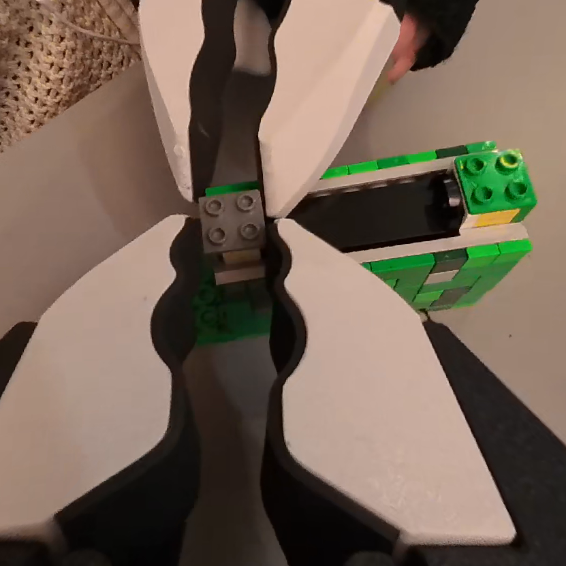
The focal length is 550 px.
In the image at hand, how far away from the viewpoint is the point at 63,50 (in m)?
0.300

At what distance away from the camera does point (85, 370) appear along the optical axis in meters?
0.082

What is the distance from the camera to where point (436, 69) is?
22.4 centimetres

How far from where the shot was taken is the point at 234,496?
0.566 ft

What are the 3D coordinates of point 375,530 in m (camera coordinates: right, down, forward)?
(0.010, 0.029, 0.065)

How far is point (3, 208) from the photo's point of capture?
0.211 m

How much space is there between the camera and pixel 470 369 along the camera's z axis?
89mm

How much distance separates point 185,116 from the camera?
0.466 feet

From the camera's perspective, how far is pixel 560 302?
0.623 feet

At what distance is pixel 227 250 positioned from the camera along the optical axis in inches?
5.53
